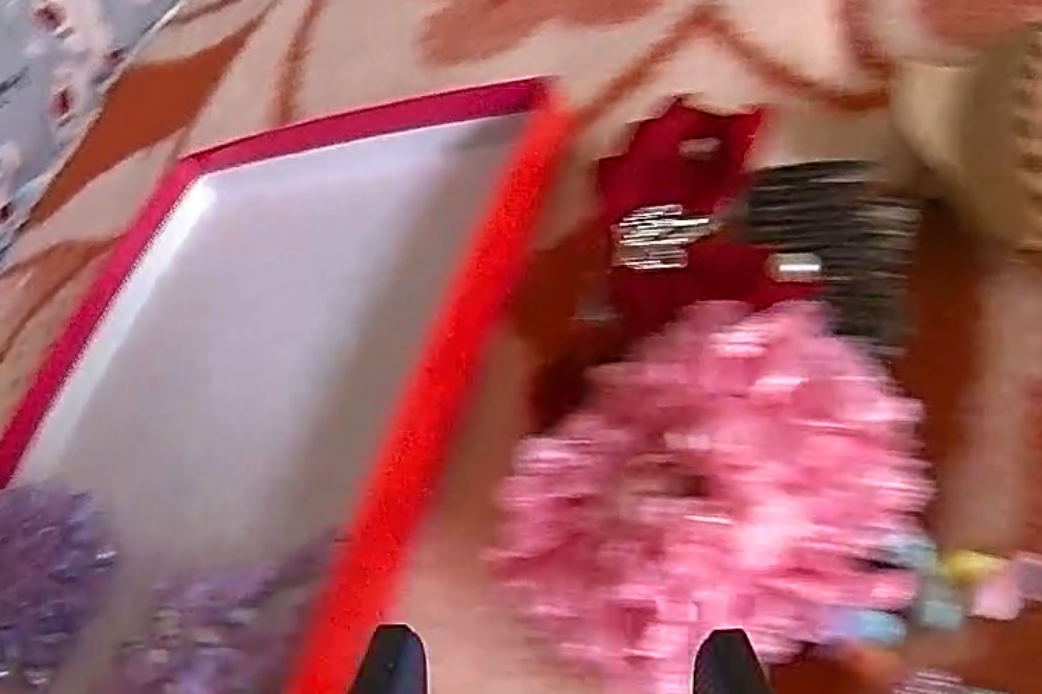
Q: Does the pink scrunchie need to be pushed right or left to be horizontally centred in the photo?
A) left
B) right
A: A)
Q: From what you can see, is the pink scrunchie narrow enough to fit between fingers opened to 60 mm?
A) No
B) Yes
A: A)
